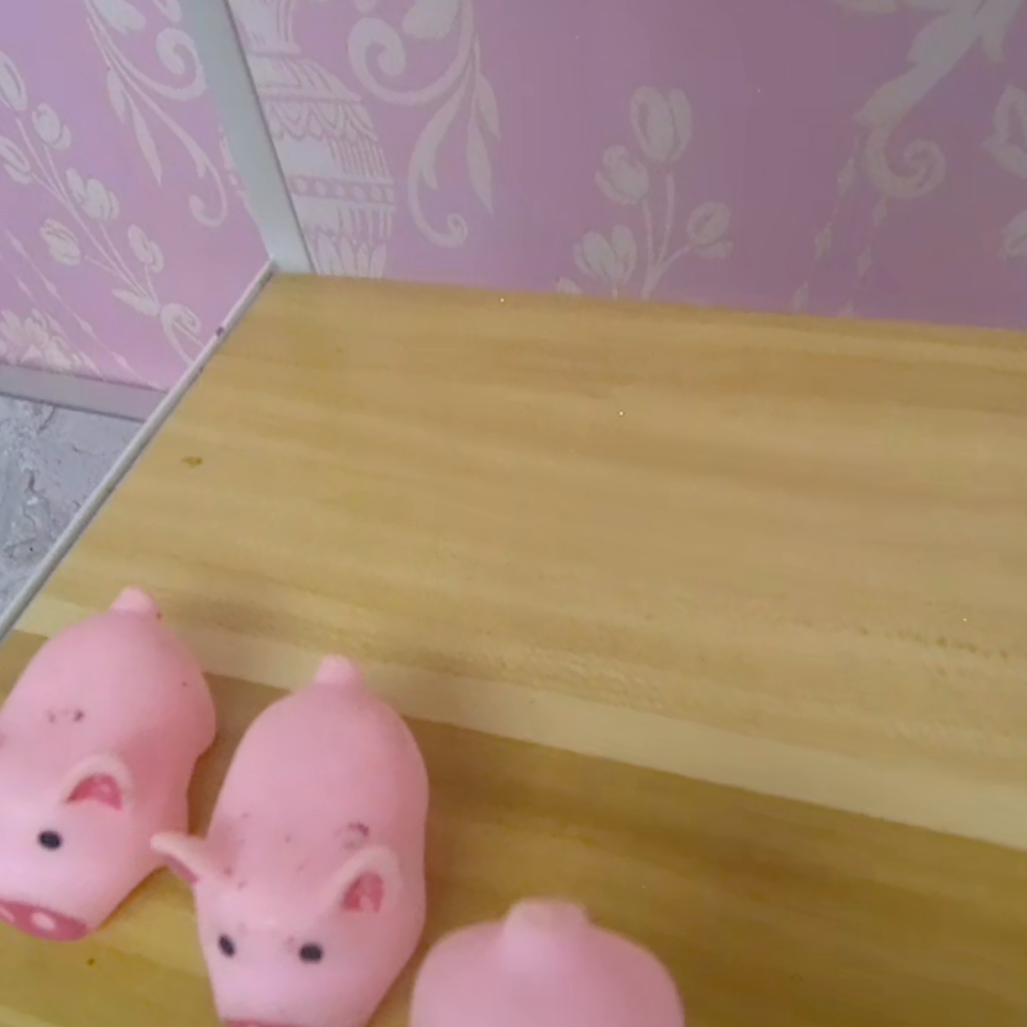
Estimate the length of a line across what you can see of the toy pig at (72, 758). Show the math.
Physical size ≈ 3.5 cm
Edge pixels: (16, 681), (153, 869)
Apparent size = √((153 - 16)² + (869 - 681)²) = 233 px
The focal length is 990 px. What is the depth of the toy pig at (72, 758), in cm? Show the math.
Distance = focal length · physical size / apparent size = 990 · 3.5 / 233 = 14.9 cm
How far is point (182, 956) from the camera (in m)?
0.15
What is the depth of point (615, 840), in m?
0.15
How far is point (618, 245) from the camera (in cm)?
37.6
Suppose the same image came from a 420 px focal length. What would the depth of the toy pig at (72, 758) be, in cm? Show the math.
Distance = focal length · physical size / apparent size = 420 · 3.5 / 233 = 6.3 cm
